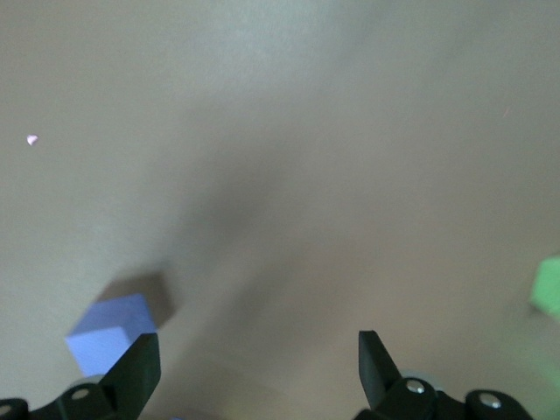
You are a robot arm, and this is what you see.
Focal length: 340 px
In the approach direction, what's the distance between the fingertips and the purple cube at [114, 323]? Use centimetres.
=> 17.2 cm.
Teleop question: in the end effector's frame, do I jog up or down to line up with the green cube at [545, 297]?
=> Down.
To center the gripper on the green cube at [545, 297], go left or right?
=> Right.
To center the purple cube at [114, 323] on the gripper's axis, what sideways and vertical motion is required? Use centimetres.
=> 15.8 cm left, 7.4 cm down.
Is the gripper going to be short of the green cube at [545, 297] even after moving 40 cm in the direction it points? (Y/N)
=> N.
